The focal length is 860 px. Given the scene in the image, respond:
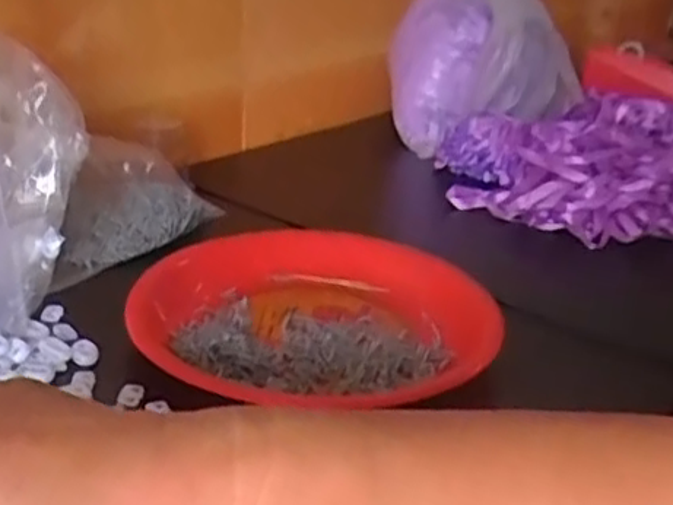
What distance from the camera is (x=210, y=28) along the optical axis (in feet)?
3.277

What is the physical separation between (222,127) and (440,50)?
341 mm

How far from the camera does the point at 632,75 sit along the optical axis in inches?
48.50

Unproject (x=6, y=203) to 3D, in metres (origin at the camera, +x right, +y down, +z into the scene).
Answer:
(-0.195, -0.029, 0.501)

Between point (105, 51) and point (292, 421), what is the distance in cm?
97.2

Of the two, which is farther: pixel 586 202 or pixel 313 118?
pixel 313 118

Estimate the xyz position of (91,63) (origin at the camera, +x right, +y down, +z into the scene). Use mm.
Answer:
(-336, -259, 1164)

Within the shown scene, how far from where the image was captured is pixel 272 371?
1.623 feet

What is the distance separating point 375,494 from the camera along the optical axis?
27.8cm

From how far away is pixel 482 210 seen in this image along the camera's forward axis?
776 millimetres

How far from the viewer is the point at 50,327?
21.13 inches

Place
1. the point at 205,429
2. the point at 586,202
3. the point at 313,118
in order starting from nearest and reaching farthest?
the point at 205,429 < the point at 586,202 < the point at 313,118

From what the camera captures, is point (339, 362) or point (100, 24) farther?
point (100, 24)

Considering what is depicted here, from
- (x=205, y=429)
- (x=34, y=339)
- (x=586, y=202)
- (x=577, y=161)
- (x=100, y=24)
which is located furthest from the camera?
(x=100, y=24)

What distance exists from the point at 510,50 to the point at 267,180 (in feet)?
0.920

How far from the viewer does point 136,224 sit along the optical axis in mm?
643

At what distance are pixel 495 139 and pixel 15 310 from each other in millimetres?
500

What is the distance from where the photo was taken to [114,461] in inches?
10.05

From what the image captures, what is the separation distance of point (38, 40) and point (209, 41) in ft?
1.190

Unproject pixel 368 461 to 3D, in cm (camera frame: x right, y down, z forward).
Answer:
(1.1, 6.9, 28.2)

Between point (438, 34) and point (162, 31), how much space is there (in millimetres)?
356

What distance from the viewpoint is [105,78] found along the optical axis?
45.84 inches

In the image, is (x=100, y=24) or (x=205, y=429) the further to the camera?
(x=100, y=24)
